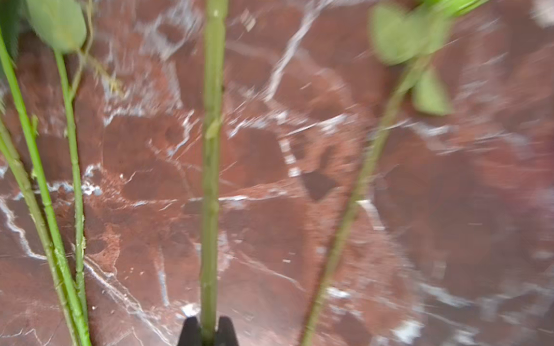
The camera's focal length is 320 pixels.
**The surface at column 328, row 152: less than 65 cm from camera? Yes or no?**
Yes

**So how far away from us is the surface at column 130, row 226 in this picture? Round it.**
21 cm

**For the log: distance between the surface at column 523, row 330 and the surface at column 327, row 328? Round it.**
18 cm

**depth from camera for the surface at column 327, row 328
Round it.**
27 cm

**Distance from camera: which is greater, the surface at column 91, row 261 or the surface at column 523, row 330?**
The surface at column 523, row 330

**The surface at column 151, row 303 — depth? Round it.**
22 cm

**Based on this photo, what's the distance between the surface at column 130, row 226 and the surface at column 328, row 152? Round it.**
16 cm

